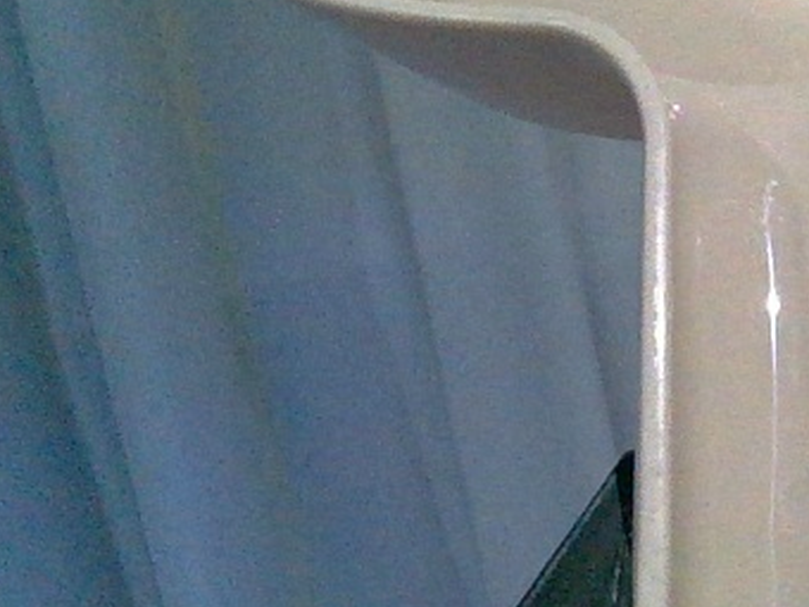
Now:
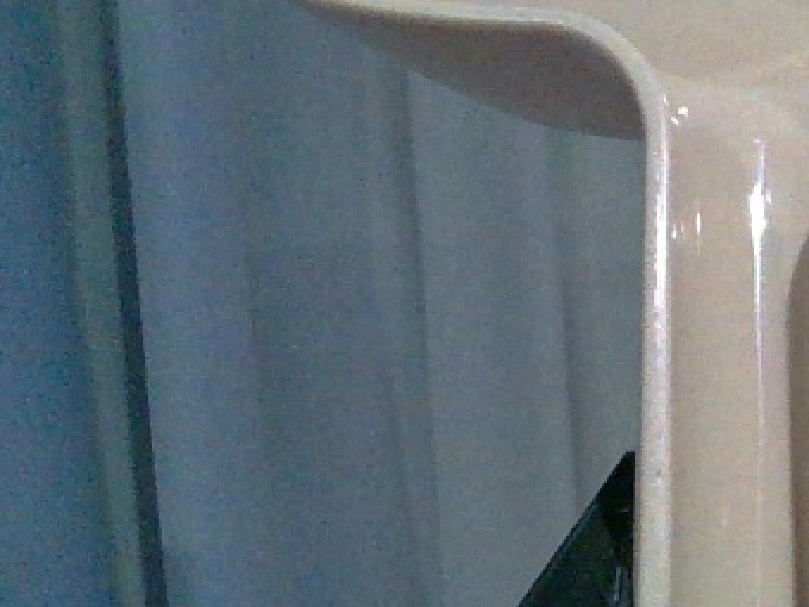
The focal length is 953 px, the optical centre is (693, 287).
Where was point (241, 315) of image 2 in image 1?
[226, 342]
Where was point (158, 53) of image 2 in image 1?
[89, 61]
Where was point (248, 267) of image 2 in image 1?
[228, 289]
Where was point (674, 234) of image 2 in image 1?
moved
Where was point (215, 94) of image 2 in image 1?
[162, 99]
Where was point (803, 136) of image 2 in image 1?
moved
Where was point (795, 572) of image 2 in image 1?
moved
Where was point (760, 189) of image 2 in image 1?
moved
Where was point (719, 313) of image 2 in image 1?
moved
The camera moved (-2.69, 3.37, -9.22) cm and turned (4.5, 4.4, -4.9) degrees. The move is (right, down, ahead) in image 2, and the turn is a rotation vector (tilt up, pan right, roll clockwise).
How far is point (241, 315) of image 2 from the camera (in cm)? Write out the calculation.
In image 1: (226, 342)
Lens distortion: small
Corrected for the turn = (226, 342) rotated by (-4.5, -4.4, 4.9) degrees = (122, 376)
Parallax in x = 122 - 241 = -119 px
Pixels from centre = 122 - 693 = -571 px
Depth = (focal length · move right - pixels from centre · move ahead) / parallax = (953 · (-2.69) - (-571) · (-9.22)) / (-119) = (-2563.57 - 5264.62) / (-119) = -7828.19 / (-119) = 65.8 cm
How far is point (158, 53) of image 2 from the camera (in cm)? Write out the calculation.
In image 1: (89, 61)
Lens distortion: small
Corrected for the turn = (89, 61) rotated by (-4.5, -4.4, 4.9) degrees = (13, 74)
Parallax in x = 13 - 158 = -145 px
Pixels from centre = 13 - 693 = -680 px
Depth = (focal length · move right - pixels from centre · move ahead) / parallax = (953 · (-2.69) - (-680) · (-9.22)) / (-145) = (-2563.57 - 6269.6) / (-145) = -8833.17 / (-145) = 60.9 cm
